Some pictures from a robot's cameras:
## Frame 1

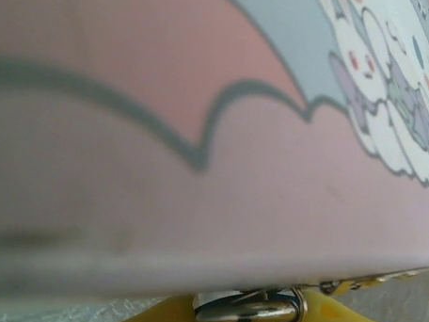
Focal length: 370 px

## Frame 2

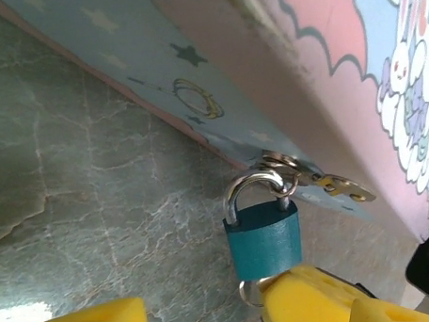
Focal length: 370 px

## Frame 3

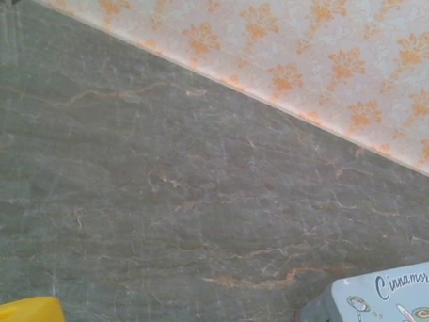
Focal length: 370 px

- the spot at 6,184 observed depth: 36.3cm
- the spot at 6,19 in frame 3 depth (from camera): 51.6cm
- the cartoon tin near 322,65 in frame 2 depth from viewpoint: 5.8cm
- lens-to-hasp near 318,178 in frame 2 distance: 10.6cm
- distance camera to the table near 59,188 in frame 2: 10.8cm
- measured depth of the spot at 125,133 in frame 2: 12.0cm
